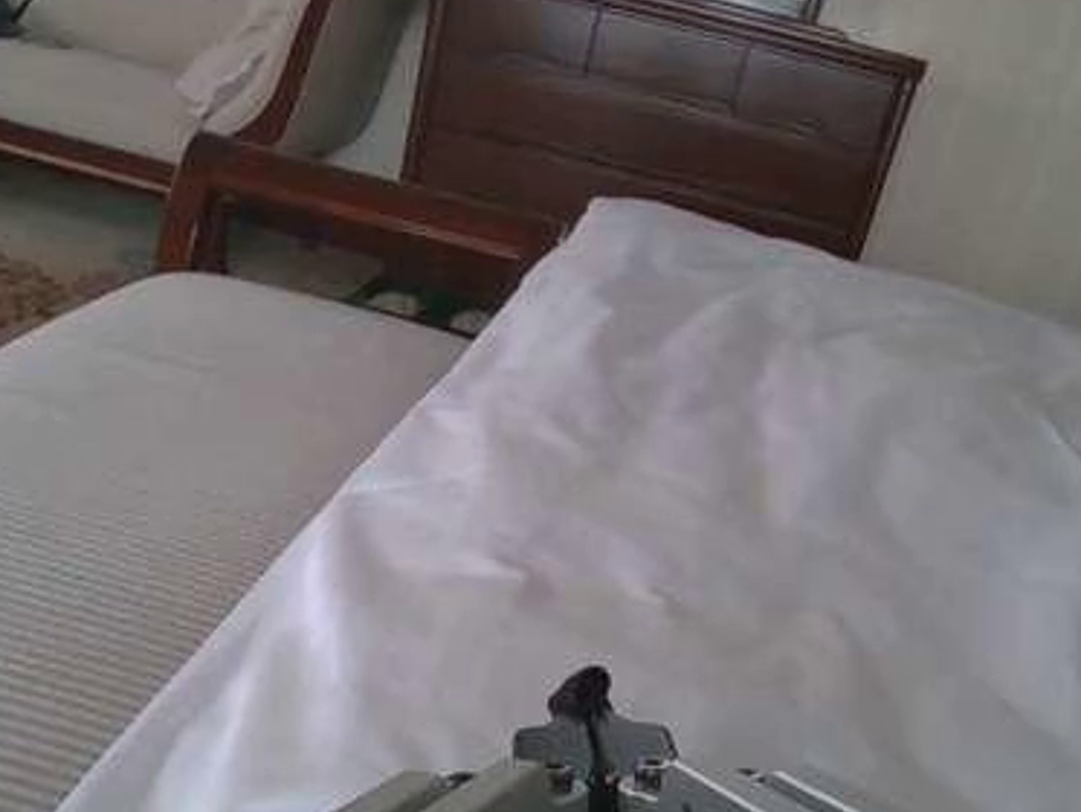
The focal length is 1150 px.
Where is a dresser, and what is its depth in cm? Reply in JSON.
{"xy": [572, 88], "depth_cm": 273.5}
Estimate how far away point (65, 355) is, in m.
1.041
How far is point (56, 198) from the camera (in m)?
3.145
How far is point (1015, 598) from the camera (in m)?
0.566
